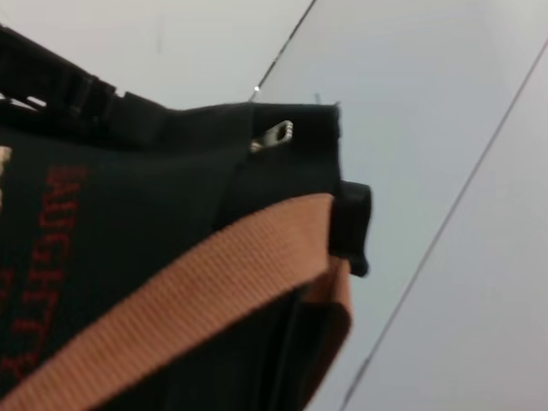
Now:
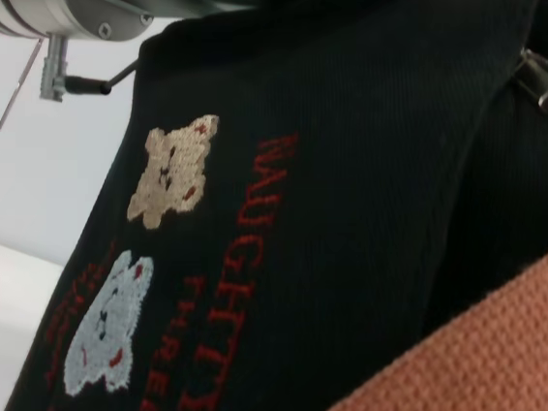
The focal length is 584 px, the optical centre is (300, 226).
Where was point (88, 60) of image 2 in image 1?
out of view
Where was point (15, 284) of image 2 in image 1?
out of view
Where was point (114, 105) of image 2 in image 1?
out of view
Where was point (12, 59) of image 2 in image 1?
out of view
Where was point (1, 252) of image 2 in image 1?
out of view
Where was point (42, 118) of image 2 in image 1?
out of view
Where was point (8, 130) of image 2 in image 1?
out of view
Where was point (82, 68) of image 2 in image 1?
out of view
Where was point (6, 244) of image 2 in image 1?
out of view
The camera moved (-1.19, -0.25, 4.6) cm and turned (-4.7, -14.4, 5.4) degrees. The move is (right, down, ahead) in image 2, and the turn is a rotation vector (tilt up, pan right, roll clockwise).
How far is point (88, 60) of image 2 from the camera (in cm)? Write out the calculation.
Match in image 1: out of view, so can't triangulate
Estimated depth ≈ 62.8 cm
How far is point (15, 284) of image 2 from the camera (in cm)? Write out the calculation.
Match in image 1: out of view, so can't triangulate
Estimated depth ≈ 54.3 cm
